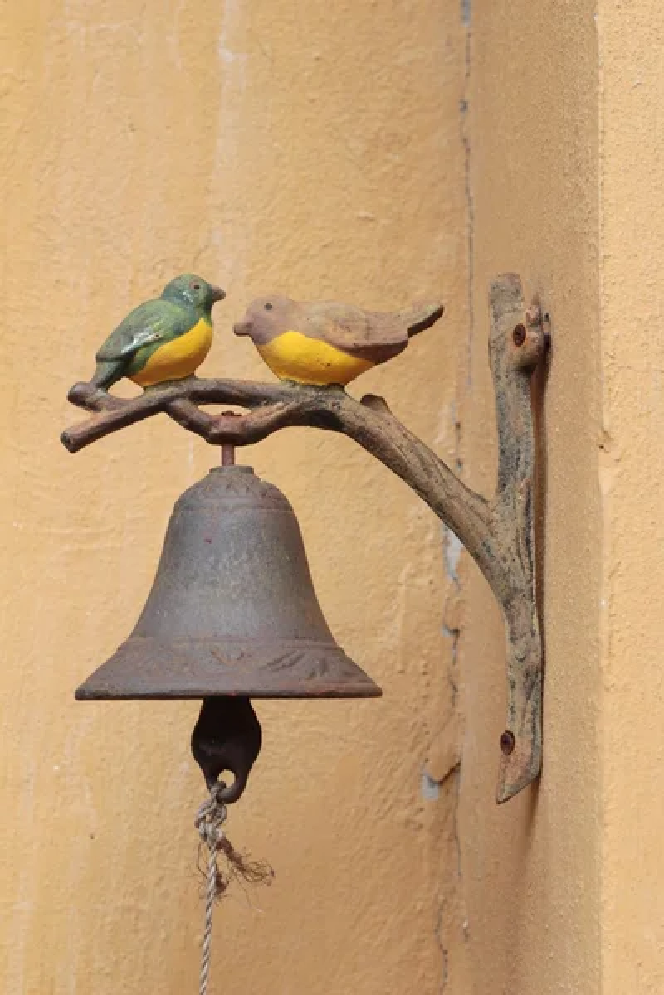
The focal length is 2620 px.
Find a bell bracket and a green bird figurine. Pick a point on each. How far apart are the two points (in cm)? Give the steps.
Bell bracket: pixel (415, 468), depth ≈ 104.8 cm
Green bird figurine: pixel (161, 335), depth ≈ 102.9 cm
Difference across the image ≈ 11.3 cm
Depth difference = 104.8 - 102.9 = 1.9 cm
Distance = √(difference across the image² + depth difference²) = √(11.3² + 1.9²) = 11.5 cm
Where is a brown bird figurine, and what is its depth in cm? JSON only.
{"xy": [329, 337], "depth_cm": 104.1}
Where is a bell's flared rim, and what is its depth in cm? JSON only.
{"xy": [224, 672], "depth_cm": 99.3}
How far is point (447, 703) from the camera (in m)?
1.245
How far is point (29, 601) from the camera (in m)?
1.221
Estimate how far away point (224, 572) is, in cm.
103.3
